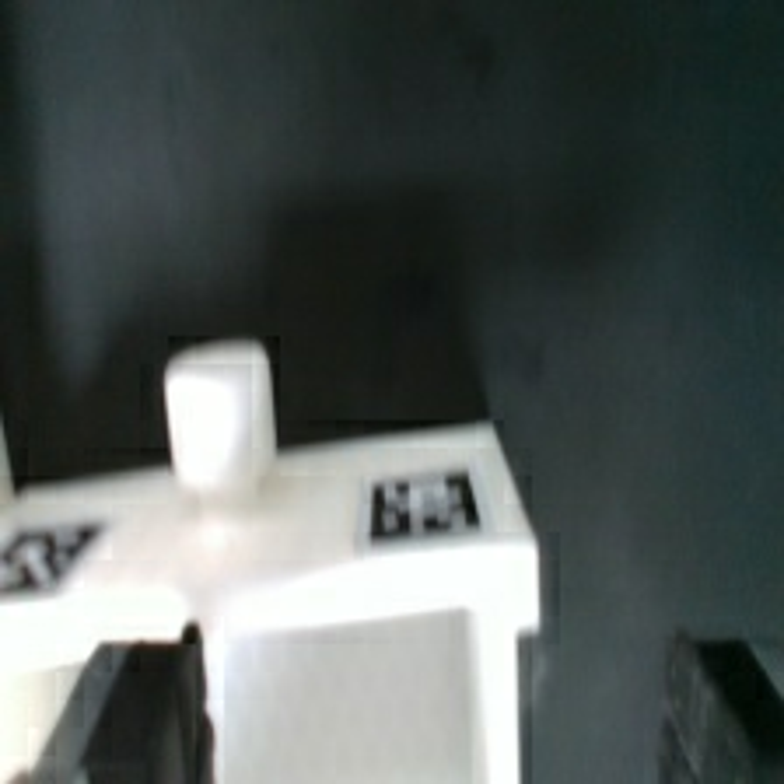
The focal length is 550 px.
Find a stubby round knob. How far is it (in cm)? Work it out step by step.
Position in the image: (222, 414)
Edge pixels: (170, 421), (275, 410)
Size in pixels = sqrt((275 - 170)^2 + (421 - 410)^2) = 106 px
True size ≈ 1.9 cm
Depth = focal length * true size / size in pixels = 550 * 1.9 / 106 = 9.9 cm
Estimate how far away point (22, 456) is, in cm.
13.3
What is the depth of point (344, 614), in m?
0.094
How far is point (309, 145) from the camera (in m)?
0.122
